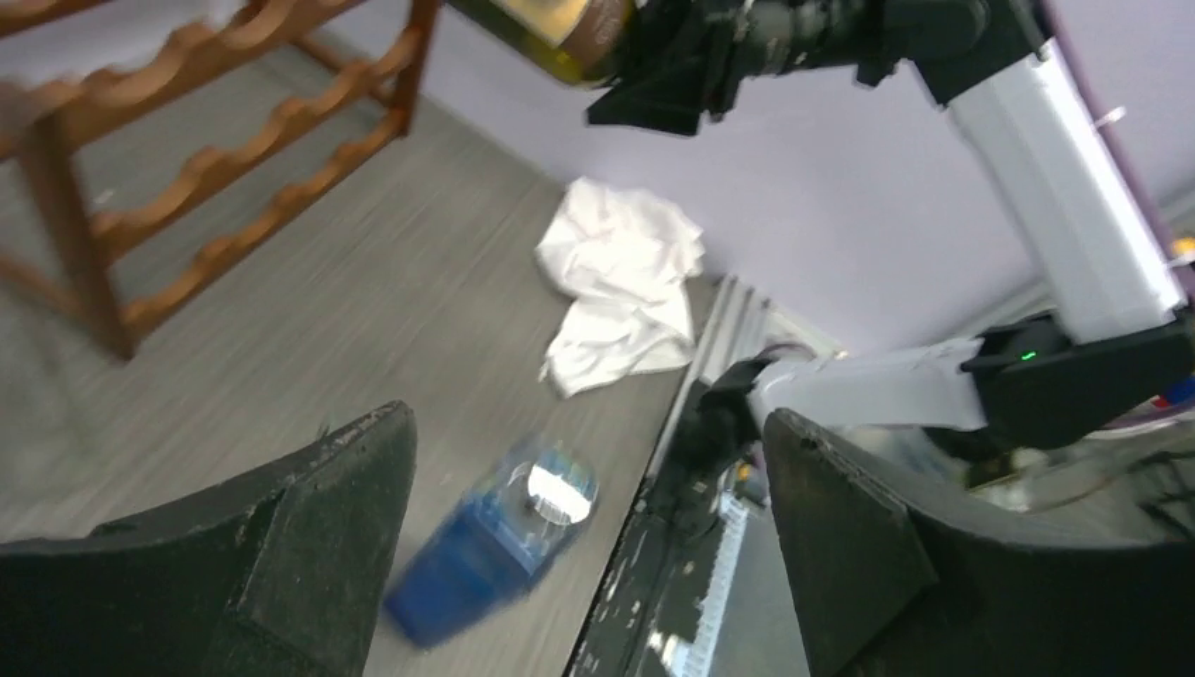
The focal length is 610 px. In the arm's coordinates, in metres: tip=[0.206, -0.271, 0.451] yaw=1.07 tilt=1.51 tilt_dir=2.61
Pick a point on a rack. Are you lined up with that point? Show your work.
Rack: pixel (59, 113)
Spot straight below the gripper: (377, 670)
Gap right in the image: about -0.243 m
Gap up in the image: about 0.219 m
Image right, in the arm's axes = (cos(yaw), sin(yaw)) = (cos(1.07), sin(1.07)) = (0.480, 0.877)
Image up, in the arm's axes = (-sin(yaw), cos(yaw)) = (-0.877, 0.480)
Move = gap right * image right + gap up * image up = -0.243 * (0.480, 0.877) + 0.219 * (-0.877, 0.480) = (-0.309, -0.108) m
Goal = tip + move = (0.206, -0.271) + (-0.309, -0.108) = (-0.103, -0.379) m
Length of the move = sqrt((-0.309)^2 + (-0.108)^2) = 0.327 m
Lined up (within 0.02 m)? 0.327 >= 0.02, so no
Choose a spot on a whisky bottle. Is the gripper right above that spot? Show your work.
Whisky bottle: pixel (561, 31)
Spot straight below the gripper: (377, 670)
Gap right in the image: about -0.001 m
Gap up in the image: about 0.270 m
Image right, in the arm's axes = (cos(yaw), sin(yaw)) = (cos(1.07), sin(1.07)) = (0.480, 0.877)
Image up, in the arm's axes = (-sin(yaw), cos(yaw)) = (-0.877, 0.480)
Move = gap right * image right + gap up * image up = -0.001 * (0.480, 0.877) + 0.270 * (-0.877, 0.480) = (-0.237, 0.129) m
Goal = tip + move = (0.206, -0.271) + (-0.237, 0.129) = (-0.031, -0.142) m
Length of the move = sqrt((-0.237)^2 + 0.129^2) = 0.270 m
Lined up (within 0.02 m)? 0.270 >= 0.02, so no
